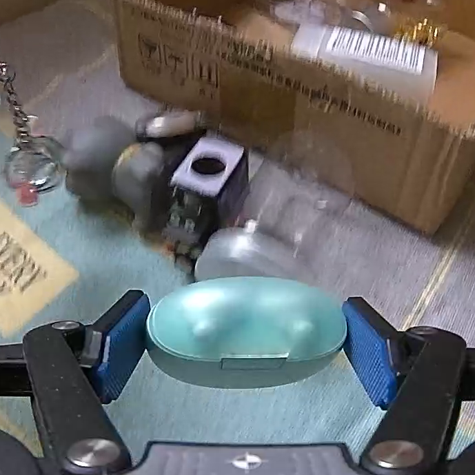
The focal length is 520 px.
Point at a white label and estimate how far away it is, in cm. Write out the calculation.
Pixel: (376, 49)
Opposite edges: (327, 38), (423, 60)
Size in pixels = sqrt((423 - 327)^2 + (60 - 38)^2) = 98 px
Actual size: about 5.5 cm
Depth = focal length * actual size / size in pixels = 520 * 5.5 / 98 = 29.2 cm
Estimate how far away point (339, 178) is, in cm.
29.3
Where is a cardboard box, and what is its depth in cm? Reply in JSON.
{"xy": [196, 47], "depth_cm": 30.2}
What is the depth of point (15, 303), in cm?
24.4
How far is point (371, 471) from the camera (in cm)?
5.5
